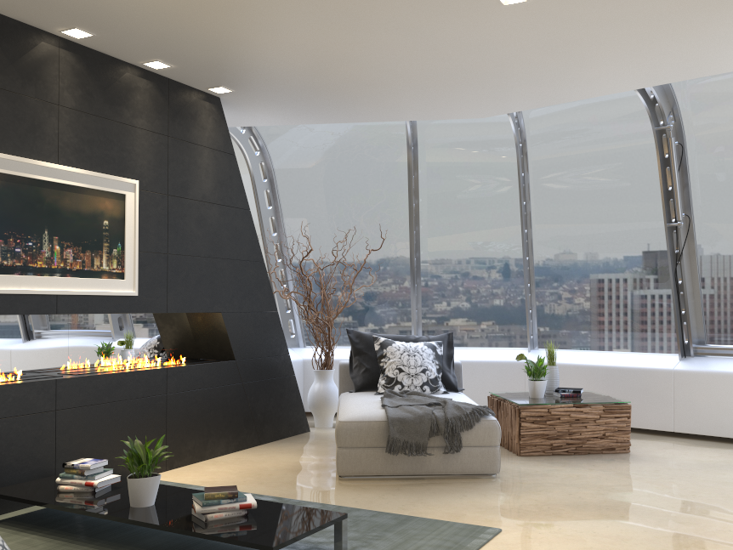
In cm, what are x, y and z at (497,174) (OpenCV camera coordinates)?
(139, -106, 795)

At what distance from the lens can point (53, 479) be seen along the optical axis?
4.46 meters

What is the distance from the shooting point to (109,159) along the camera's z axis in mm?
5139

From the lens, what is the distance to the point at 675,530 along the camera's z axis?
399 centimetres

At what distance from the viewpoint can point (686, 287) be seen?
688 cm

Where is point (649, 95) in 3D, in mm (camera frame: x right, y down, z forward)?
(2514, -1595, 6662)

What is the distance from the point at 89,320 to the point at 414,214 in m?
3.79

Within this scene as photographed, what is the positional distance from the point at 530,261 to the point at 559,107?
1.70m

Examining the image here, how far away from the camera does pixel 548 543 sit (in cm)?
379

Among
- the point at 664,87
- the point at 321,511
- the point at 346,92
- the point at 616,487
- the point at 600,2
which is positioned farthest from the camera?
the point at 664,87

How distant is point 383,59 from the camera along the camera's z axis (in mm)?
5204

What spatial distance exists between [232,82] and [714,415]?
4.98m

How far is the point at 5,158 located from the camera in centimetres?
442

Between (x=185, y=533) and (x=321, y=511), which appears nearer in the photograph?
(x=185, y=533)

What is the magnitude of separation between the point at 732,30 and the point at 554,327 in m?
4.12

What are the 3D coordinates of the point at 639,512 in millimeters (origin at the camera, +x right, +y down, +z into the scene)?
(1601, 1394, 4358)

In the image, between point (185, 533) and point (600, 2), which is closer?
point (185, 533)

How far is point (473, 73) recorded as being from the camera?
216 inches

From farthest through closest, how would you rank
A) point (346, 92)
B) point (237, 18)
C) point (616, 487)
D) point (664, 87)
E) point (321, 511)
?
point (664, 87) → point (346, 92) → point (616, 487) → point (237, 18) → point (321, 511)

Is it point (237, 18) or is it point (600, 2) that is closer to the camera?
point (600, 2)

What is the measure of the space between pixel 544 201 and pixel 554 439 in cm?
279

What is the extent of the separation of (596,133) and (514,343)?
249cm

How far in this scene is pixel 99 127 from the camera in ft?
16.6
